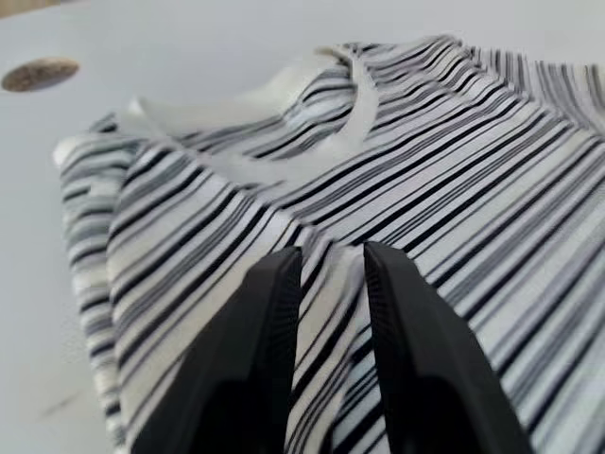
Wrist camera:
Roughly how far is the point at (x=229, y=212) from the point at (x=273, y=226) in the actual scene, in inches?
0.9 in

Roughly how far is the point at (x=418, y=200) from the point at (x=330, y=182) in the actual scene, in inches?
2.1 in

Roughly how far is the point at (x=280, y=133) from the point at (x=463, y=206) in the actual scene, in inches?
5.1 in

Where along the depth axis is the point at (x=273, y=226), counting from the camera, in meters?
0.143 m

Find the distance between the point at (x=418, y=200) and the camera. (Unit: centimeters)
17.1 cm

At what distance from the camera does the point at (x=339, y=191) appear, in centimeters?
16.8 cm

